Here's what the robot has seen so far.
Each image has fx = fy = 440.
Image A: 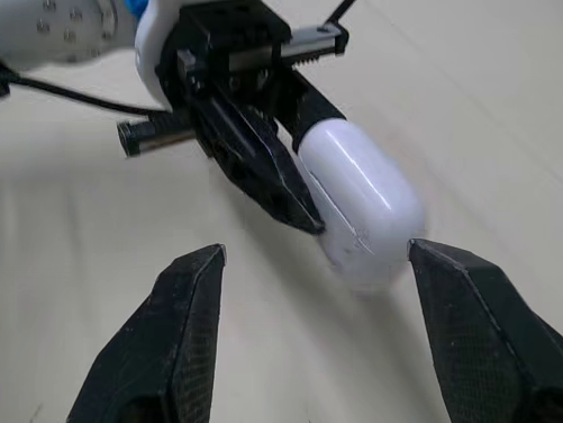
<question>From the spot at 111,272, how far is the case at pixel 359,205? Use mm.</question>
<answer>Approximately 186 mm.</answer>
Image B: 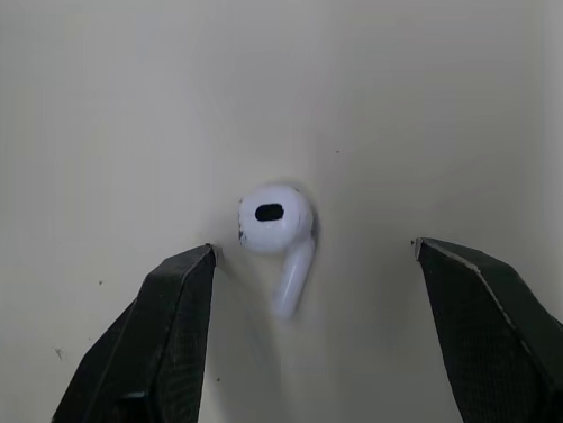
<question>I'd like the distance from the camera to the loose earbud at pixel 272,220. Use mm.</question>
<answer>93 mm from the camera.</answer>
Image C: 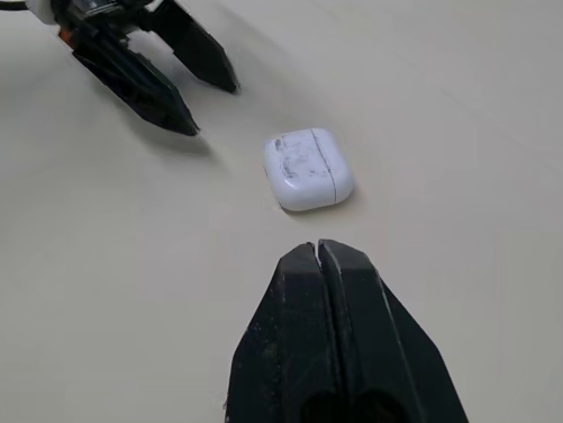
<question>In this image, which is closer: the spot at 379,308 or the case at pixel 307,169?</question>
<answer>The spot at 379,308, by the look of it.</answer>
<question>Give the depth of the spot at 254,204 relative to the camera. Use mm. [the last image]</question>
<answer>About 241 mm.</answer>
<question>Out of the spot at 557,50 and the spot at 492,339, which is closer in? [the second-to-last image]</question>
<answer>The spot at 492,339 is nearer.</answer>
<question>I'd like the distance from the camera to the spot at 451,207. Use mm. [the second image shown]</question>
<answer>Roughly 99 mm.</answer>
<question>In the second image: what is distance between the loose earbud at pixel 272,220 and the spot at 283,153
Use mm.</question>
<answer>My estimate is 17 mm.</answer>
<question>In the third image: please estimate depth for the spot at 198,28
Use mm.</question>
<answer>The spot at 198,28 sits about 287 mm away.</answer>
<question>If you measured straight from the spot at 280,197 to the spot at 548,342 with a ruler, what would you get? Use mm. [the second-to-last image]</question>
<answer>About 54 mm.</answer>
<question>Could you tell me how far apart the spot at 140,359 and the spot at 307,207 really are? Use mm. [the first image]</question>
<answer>Around 85 mm, point to point.</answer>
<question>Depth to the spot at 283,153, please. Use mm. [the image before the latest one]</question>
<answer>99 mm, roughly.</answer>
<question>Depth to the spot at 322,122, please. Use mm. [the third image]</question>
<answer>Its depth is about 280 mm.</answer>
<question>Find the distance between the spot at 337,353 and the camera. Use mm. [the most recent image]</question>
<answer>That's 64 mm.</answer>
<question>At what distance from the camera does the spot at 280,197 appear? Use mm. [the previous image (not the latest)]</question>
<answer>It's roughly 93 mm from the lens.</answer>
